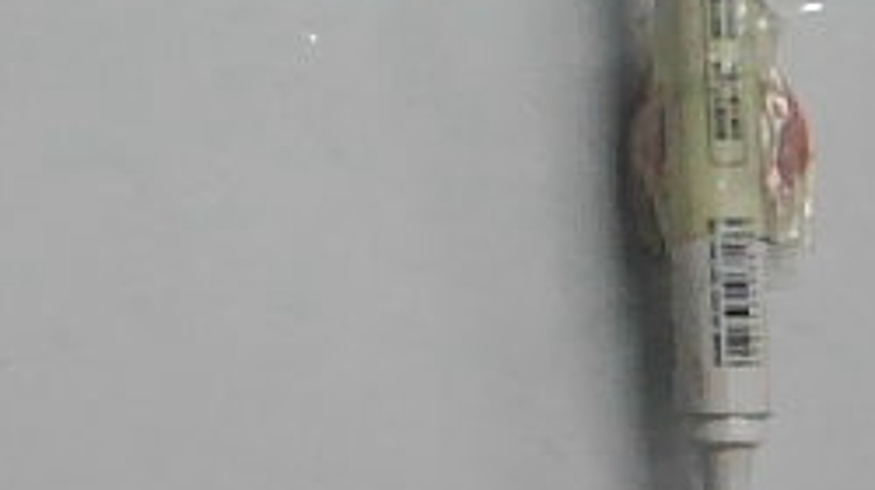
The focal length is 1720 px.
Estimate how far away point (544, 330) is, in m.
0.29
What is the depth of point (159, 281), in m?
0.29
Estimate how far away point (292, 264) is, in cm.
29.2
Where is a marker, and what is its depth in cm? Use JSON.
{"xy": [712, 92], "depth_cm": 27.3}
